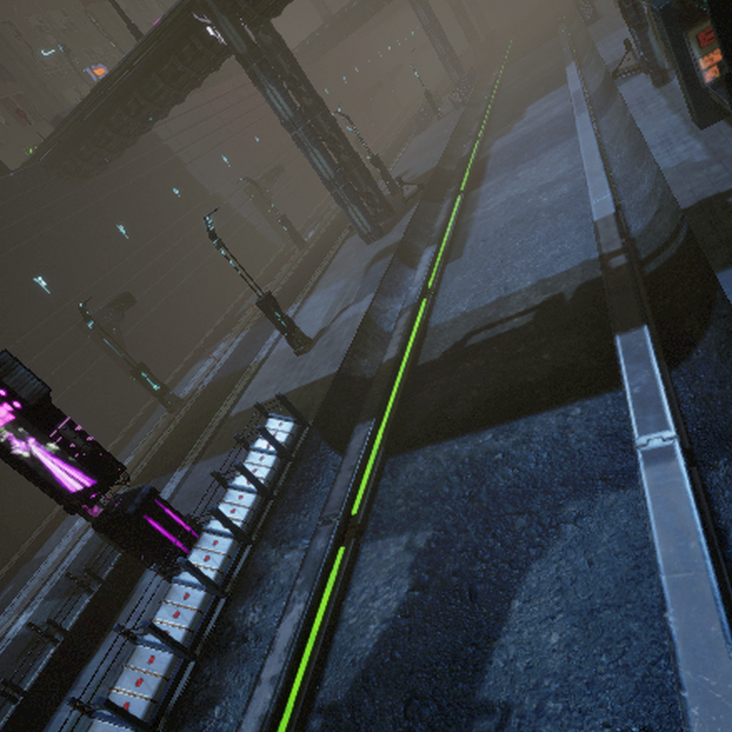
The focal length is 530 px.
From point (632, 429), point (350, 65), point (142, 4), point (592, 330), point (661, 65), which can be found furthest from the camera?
point (350, 65)

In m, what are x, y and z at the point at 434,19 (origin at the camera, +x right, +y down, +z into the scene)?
(6.82, -34.03, 50.43)

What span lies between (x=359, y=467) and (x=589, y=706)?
22.0 feet

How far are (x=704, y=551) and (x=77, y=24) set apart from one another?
5947cm

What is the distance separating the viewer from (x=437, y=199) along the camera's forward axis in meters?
27.5

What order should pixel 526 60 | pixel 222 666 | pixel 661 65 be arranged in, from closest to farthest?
pixel 222 666 < pixel 661 65 < pixel 526 60

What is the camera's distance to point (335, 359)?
17167 mm

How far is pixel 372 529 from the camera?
1164 centimetres

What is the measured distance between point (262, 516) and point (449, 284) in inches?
422

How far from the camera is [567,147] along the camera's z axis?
75.2 feet

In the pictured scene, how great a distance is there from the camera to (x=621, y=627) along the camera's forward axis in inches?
279

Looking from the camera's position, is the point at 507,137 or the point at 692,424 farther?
the point at 507,137

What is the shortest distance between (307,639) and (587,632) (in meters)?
5.06

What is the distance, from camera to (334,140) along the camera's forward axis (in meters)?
24.5

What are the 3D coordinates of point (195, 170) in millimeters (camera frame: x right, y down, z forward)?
(-11423, -13308, 36356)

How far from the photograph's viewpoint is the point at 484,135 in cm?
3435

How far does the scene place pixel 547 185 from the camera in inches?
819

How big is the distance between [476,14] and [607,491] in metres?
87.1

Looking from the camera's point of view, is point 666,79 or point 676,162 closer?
point 676,162

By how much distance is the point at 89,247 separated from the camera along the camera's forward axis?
92.4 ft

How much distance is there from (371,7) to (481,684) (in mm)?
56678

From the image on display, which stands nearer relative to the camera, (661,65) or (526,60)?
(661,65)

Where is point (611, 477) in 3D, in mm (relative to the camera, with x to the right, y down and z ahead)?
(4167, 1875, 8887)
